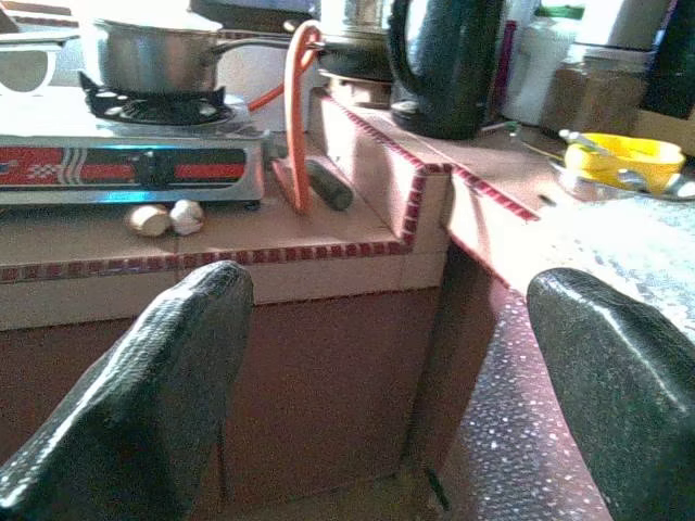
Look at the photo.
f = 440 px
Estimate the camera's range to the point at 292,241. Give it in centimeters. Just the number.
53.9
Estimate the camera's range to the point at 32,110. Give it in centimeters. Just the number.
59.3
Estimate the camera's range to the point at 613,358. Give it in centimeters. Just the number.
7.1
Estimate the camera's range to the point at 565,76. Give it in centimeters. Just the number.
70.2
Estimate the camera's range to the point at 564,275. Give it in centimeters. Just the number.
9.4
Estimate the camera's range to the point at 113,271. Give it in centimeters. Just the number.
46.3
